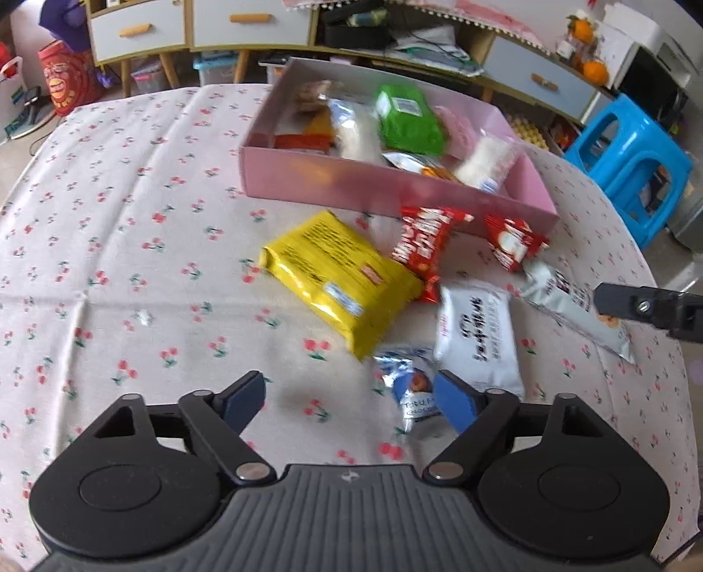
point (565, 495) distance from lens:
4.5 centimetres
more remote of point (622, 384) and point (577, 413):
point (622, 384)
camera range to point (551, 343):
21.3 centimetres
closer to camera (point (244, 343) vs point (446, 104)):
point (244, 343)
point (353, 376) z-depth:
17.5 centimetres
est. distance point (446, 104) to point (622, 384):
35.0 centimetres
